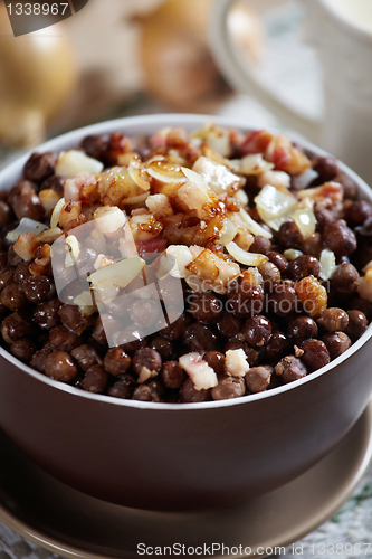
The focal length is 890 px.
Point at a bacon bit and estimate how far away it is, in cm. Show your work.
Location: (324, 192)
Edges: (297, 193), (343, 191)
Size in pixels = sqrt((343 - 297)^2 + (193 - 191)^2) = 46 px
Physical size ≈ 1.7 cm
Depth = focal length * physical size / size in pixels = 890 * 1.7 / 46 = 32.9 cm
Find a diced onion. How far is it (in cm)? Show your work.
Location: (117, 273)
Edges: (88, 281), (144, 263)
Size in pixels = sqrt((144 - 88)^2 + (281 - 263)^2) = 59 px
Physical size ≈ 1.9 cm
Depth = focal length * physical size / size in pixels = 890 * 1.9 / 59 = 28.7 cm
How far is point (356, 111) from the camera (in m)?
0.423
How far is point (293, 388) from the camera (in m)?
0.273
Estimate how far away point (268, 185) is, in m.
0.328
